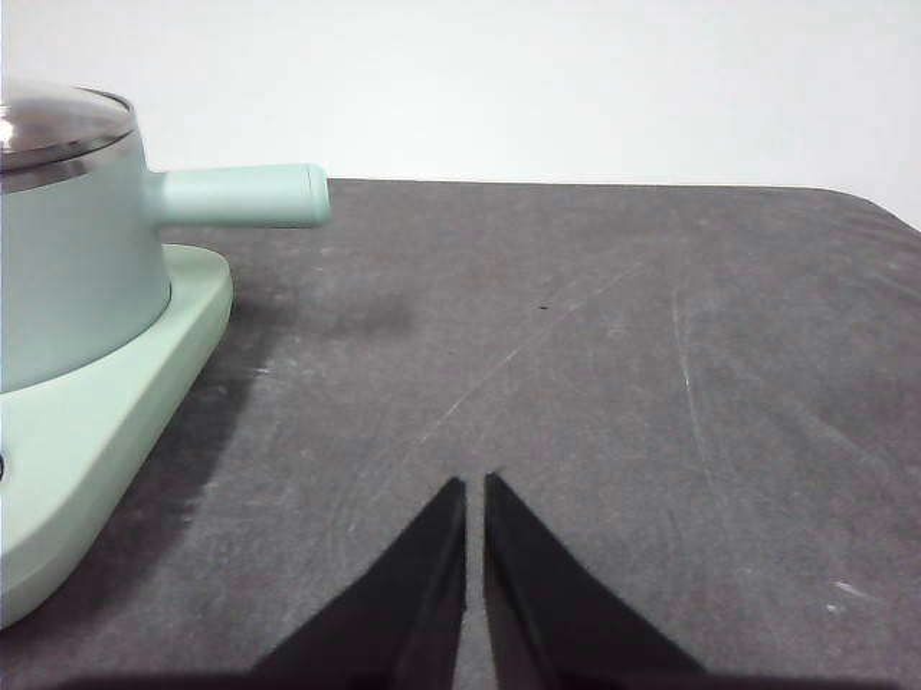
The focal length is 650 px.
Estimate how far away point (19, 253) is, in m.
0.248
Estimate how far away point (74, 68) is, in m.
0.651
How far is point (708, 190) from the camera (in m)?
0.712
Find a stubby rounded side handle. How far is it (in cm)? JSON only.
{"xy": [261, 194], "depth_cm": 31.0}
